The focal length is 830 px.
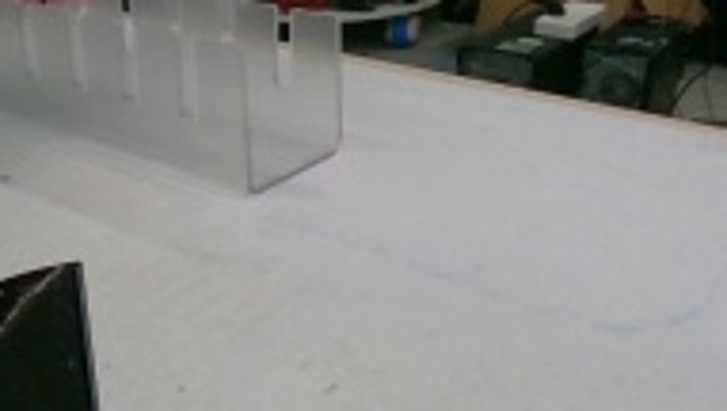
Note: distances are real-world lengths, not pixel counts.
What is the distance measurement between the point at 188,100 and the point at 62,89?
9.5cm

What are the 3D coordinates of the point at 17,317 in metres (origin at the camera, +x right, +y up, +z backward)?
(-0.034, -0.011, -0.080)

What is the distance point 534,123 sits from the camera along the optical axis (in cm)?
44.6

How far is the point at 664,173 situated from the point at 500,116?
100 millimetres

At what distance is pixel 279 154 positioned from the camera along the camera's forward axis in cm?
39.1

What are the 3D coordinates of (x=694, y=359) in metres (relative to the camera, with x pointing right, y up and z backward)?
(0.102, -0.048, -0.254)

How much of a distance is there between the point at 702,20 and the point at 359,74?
2.488 m

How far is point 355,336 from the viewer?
0.869ft

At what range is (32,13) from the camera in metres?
0.410

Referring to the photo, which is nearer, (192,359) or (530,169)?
(192,359)

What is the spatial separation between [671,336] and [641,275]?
0.039 m

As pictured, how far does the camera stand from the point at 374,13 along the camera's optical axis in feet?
9.837

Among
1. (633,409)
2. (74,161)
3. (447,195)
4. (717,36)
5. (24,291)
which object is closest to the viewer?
(24,291)

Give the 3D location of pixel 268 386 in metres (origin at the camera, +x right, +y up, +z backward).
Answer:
(-0.028, -0.054, -0.242)

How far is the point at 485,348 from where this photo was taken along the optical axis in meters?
0.259

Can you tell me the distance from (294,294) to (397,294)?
36mm

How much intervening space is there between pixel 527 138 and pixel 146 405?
25.8cm

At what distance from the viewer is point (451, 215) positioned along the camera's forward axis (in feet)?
1.135

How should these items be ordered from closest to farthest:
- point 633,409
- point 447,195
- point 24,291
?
point 24,291, point 633,409, point 447,195

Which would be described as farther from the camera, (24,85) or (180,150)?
(24,85)

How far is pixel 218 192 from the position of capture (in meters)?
0.367

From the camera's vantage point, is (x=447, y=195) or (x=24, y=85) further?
(x=24, y=85)

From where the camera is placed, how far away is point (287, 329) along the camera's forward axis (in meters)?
0.270
